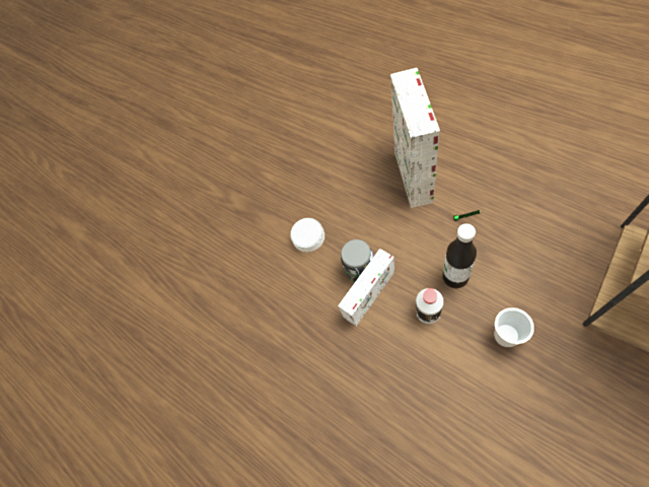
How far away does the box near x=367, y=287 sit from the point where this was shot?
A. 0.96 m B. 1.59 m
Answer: A
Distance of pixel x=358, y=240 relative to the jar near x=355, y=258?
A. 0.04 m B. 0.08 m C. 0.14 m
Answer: A
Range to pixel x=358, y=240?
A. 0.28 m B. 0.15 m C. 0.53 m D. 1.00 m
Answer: D
